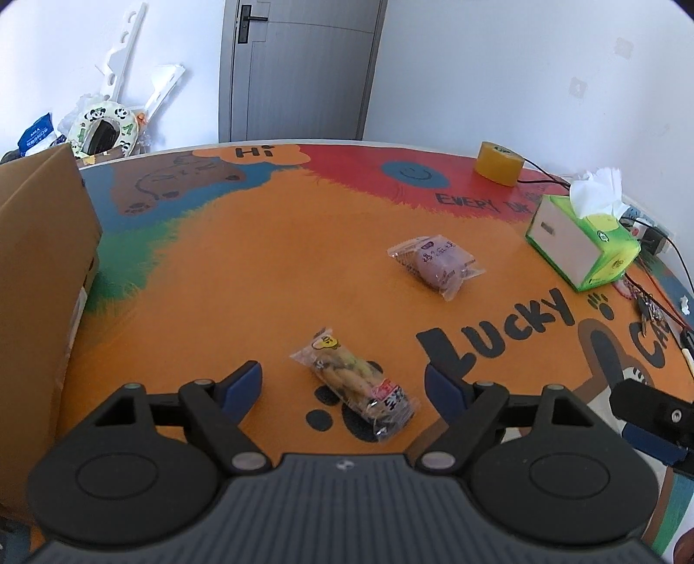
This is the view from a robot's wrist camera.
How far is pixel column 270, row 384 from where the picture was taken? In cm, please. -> 15.8 cm
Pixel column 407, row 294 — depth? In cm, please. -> 22.4 cm
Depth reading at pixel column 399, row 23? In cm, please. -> 120.7 cm
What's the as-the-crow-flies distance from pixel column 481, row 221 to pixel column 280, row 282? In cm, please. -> 23.8 cm
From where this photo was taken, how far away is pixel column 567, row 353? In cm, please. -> 20.1 cm
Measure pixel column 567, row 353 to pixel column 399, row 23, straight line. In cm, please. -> 172.4 cm
